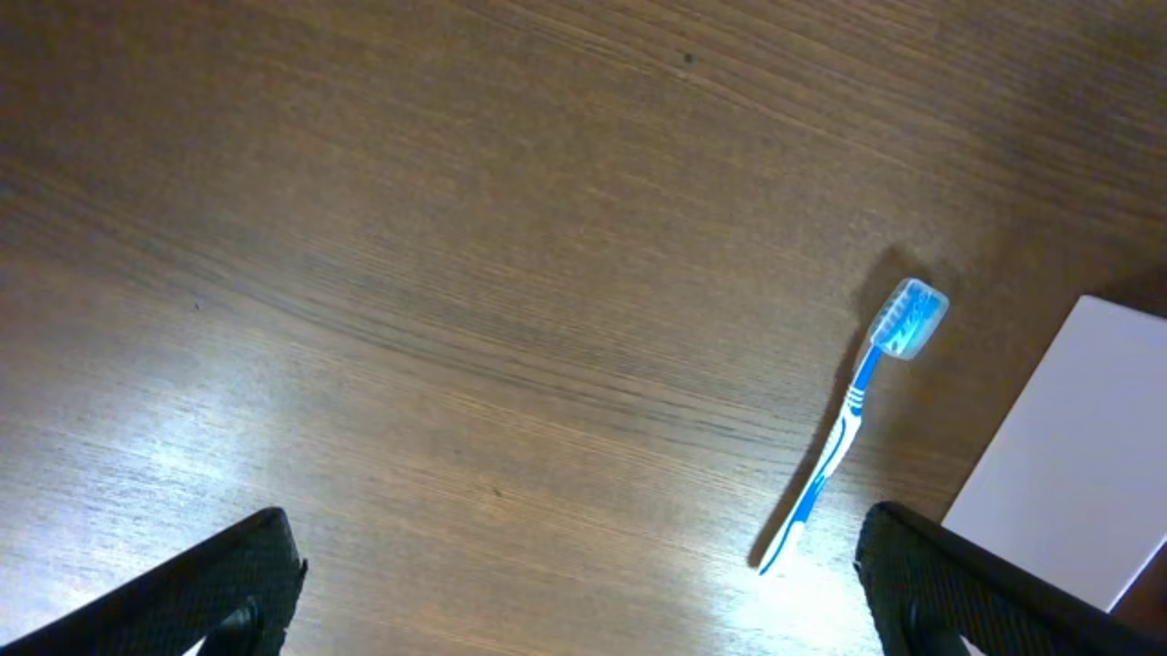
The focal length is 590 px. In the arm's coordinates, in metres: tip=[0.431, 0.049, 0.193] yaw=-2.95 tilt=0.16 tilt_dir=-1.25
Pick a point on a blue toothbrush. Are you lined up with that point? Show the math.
Blue toothbrush: pixel (914, 310)
Where the gripper would land: (593, 276)
Error right in the picture ≈ 0.150 m
Error up in the picture ≈ -0.012 m
Picture right, in the arm's axes = (cos(yaw), sin(yaw)) = (cos(-2.95), sin(-2.95)) = (-0.982, -0.190)
Picture up, in the arm's axes = (-sin(yaw), cos(yaw)) = (0.190, -0.982)
Move = error right × picture right + error up × picture up = 0.150 × (-0.982, -0.190) + (-0.012) × (0.190, -0.982) = (-0.150, -0.017) m
Goal = tip + move = (0.431, 0.049) + (-0.150, -0.017) = (0.281, 0.032) m
Length of the move = √((-0.150)² + (-0.017)²) = 0.151 m
Lined up (within 0.02 m)? 0.151 ≥ 0.02, so no
